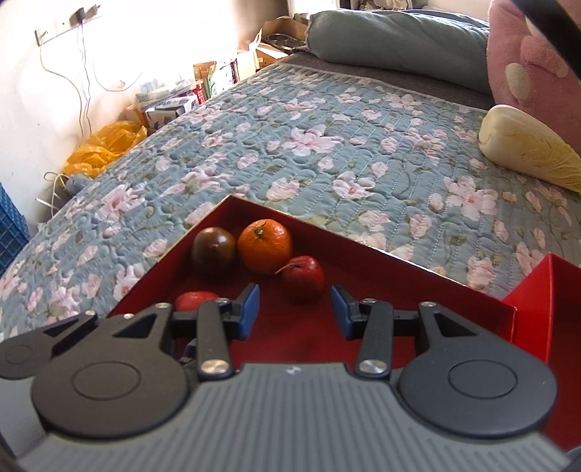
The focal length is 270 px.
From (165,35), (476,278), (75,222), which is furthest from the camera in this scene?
(165,35)

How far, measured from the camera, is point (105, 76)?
88.2 centimetres

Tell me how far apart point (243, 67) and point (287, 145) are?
1341 mm

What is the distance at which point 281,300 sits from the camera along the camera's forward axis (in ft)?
0.605

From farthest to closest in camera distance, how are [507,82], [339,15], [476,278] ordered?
[339,15] > [507,82] > [476,278]

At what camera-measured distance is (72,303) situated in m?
0.182

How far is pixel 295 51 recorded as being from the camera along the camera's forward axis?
2.062ft

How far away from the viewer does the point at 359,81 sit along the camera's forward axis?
0.469 meters

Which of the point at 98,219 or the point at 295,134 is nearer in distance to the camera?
the point at 98,219

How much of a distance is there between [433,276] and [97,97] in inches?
54.46

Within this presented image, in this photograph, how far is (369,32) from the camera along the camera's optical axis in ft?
1.553

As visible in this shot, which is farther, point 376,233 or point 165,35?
point 165,35

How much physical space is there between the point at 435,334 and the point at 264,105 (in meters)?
0.420

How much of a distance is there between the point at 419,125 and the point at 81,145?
1.304 meters

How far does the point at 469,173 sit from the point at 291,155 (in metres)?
0.217

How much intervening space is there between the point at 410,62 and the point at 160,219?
567 mm

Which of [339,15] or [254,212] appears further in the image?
[339,15]

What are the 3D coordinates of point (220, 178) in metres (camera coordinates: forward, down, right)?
(0.289, -0.049, -0.083)

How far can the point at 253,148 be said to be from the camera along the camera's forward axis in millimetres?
324

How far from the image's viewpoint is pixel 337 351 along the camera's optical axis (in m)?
0.156

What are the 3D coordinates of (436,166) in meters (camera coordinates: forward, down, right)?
(0.281, -0.067, 0.165)

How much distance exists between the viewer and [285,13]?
166.9 centimetres

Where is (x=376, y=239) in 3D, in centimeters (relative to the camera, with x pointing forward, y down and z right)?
(21.8, 1.4, 6.8)
